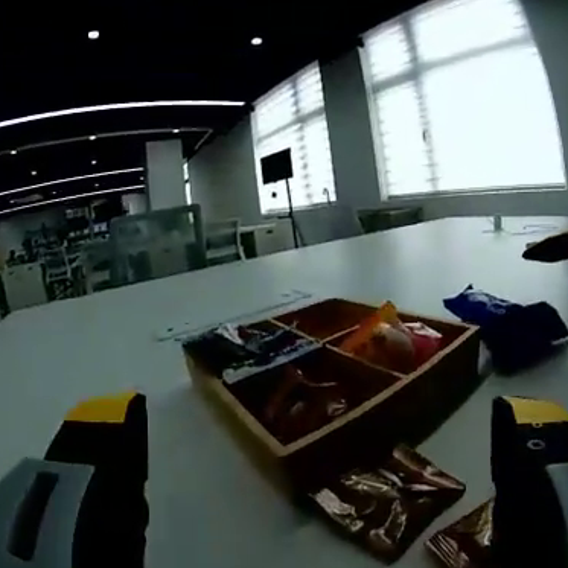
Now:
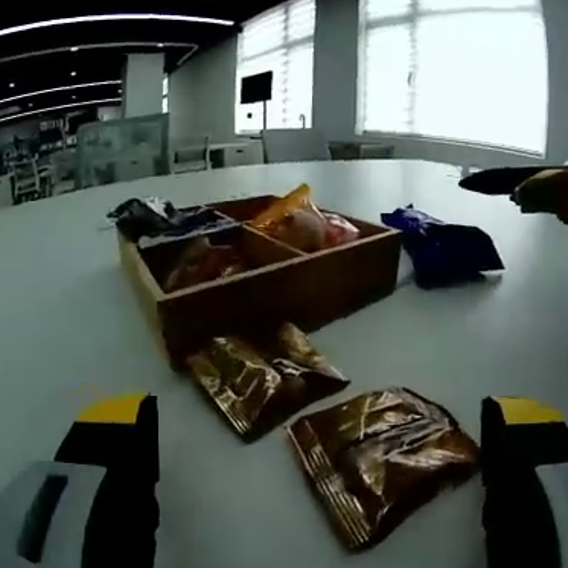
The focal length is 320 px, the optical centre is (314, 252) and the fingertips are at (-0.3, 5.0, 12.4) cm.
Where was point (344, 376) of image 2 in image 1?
[459, 482]
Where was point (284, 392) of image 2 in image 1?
[415, 513]
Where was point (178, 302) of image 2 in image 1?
[299, 452]
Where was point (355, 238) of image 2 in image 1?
[441, 345]
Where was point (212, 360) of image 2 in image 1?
[340, 496]
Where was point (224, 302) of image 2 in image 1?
[339, 439]
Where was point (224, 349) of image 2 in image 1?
[349, 484]
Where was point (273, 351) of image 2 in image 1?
[392, 474]
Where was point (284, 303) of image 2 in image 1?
[391, 427]
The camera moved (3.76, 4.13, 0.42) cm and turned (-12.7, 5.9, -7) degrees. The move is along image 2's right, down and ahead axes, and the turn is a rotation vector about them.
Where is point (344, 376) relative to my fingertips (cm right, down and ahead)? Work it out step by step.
Same point in image 1: (459, 482)
Lens distortion: too large to triangulate
Depth by eye ≈ 16.4 cm
Right of the camera ≈ 1.6 cm
Down from the camera ≈ 6.8 cm
Offset = (right, down, depth) - fingertips = (1.6, 6.8, 16.4) - (-0.3, 5.0, 12.4) = (1.9, 1.8, 4.0) cm
If I closed now, would that point be between the fingertips? no
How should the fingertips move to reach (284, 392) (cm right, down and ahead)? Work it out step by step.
Same point in image 1: (415, 513)
Lens distortion: too large to triangulate
Depth by eye ≈ 13.9 cm
Right of the camera ≈ -1.4 cm
Down from the camera ≈ 6.5 cm
Offset = (right, down, depth) - fingertips = (-1.4, 6.5, 13.9) - (-0.3, 5.0, 12.4) = (-1.1, 1.5, 1.5) cm
If I closed now, would that point be between the fingertips? maybe
